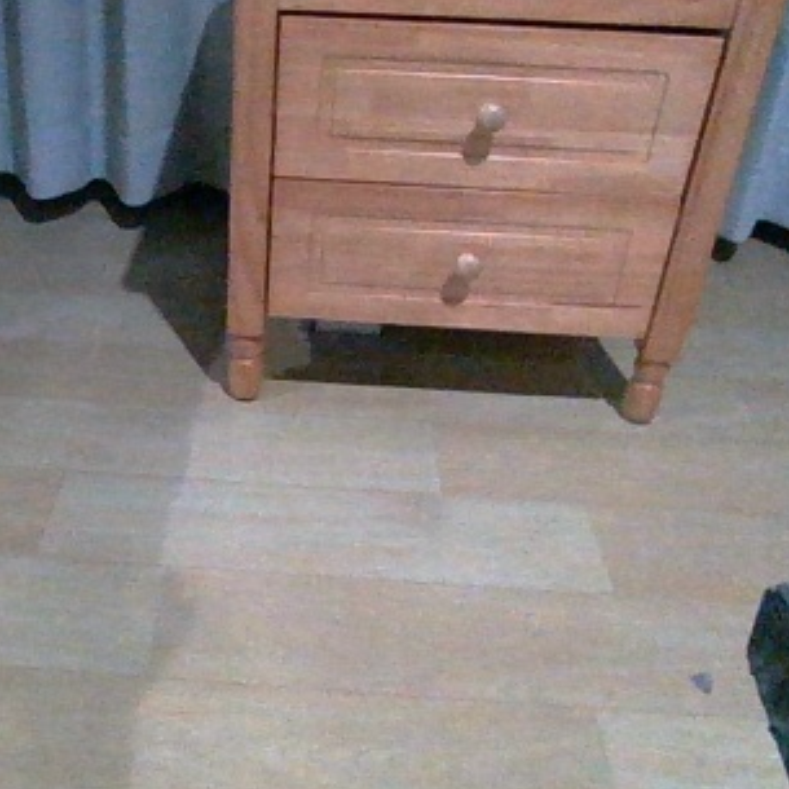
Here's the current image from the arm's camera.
To pick up the drawer at (547, 109), how wide is it across?
(A) 17 mm
(B) 67 mm
(C) 34 mm
(D) 135 mm

D

longest dimension the drawer at (547, 109)
(A) 244 mm
(B) 535 mm
(C) 361 mm

C

